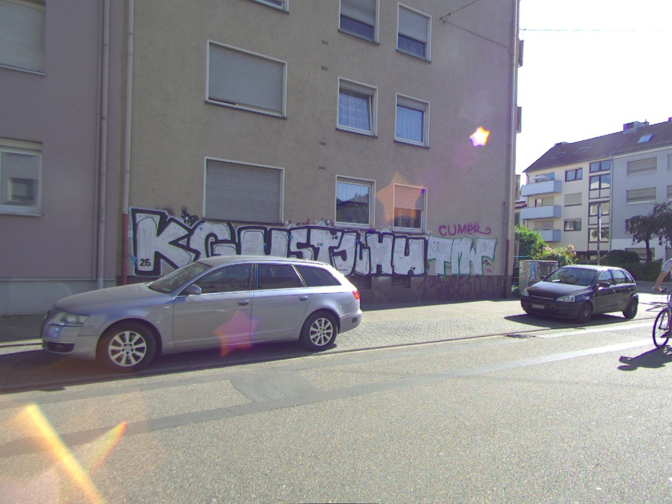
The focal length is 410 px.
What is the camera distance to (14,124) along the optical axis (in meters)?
8.23

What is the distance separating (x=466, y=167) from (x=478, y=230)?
7.29 ft

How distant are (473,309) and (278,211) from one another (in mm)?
6018

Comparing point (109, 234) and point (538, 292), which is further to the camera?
point (538, 292)

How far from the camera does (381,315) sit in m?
10.0

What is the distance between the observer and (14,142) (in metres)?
8.38

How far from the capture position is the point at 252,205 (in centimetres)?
1083

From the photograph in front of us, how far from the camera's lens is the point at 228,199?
414 inches

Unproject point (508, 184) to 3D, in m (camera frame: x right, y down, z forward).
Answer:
(6.57, -2.49, 15.74)

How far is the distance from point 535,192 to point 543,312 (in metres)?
44.4

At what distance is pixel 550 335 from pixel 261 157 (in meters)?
7.87

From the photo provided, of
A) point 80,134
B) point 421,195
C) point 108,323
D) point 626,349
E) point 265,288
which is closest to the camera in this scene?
point 108,323

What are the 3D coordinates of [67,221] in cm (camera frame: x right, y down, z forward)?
(-560, -60, 868)

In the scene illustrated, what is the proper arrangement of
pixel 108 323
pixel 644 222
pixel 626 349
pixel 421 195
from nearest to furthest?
pixel 108 323, pixel 626 349, pixel 421 195, pixel 644 222

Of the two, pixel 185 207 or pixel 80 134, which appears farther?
pixel 185 207

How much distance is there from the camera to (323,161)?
11.8 meters

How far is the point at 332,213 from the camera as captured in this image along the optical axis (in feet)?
39.1

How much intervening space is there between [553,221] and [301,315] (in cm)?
4963

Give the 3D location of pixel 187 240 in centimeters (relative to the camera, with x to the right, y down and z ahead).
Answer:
(-356, -27, 996)

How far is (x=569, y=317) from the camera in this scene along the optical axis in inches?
430

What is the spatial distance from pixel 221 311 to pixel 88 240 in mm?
4749

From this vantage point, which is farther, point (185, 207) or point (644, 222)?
point (644, 222)

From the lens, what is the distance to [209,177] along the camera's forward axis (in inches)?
405
